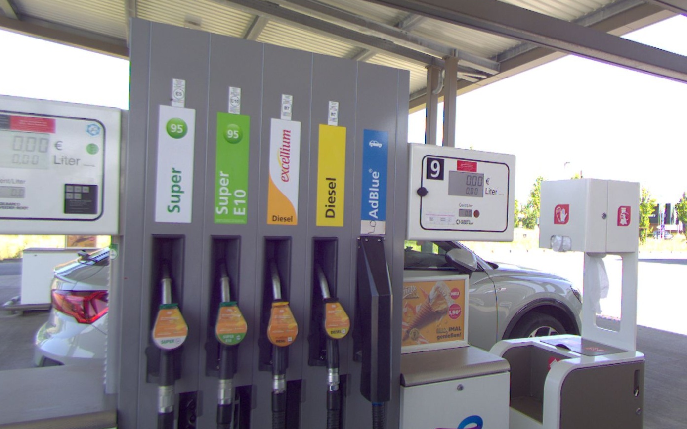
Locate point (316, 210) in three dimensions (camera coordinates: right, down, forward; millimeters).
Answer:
(-90, -15, 1693)

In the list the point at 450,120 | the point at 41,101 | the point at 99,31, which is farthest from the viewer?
the point at 450,120

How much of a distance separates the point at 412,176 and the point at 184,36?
892 mm

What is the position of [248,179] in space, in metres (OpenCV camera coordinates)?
(-0.29, -0.10, 1.52)

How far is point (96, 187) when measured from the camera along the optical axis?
1476mm

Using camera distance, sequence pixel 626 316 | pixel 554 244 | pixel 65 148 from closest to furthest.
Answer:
1. pixel 65 148
2. pixel 554 244
3. pixel 626 316

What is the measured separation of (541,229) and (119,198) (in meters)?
1.99

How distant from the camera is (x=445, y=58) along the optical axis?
6.05 feet

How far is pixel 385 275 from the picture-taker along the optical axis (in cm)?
339

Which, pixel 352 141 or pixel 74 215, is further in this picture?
pixel 352 141

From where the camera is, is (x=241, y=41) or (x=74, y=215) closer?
(x=74, y=215)

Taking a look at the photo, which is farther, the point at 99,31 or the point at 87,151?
the point at 99,31

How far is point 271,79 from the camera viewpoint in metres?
1.47

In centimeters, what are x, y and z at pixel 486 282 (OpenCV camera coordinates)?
(112, 51, 374)

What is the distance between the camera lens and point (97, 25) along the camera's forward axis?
140 centimetres

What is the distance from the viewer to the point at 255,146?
1659 millimetres

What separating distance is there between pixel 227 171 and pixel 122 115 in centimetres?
37

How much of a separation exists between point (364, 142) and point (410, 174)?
193 millimetres

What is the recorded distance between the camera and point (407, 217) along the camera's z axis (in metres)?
1.84

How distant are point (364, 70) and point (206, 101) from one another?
50 cm

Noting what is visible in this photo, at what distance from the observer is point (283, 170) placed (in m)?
1.59

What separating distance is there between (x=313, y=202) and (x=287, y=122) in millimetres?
311

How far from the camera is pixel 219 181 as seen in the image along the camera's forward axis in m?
1.56
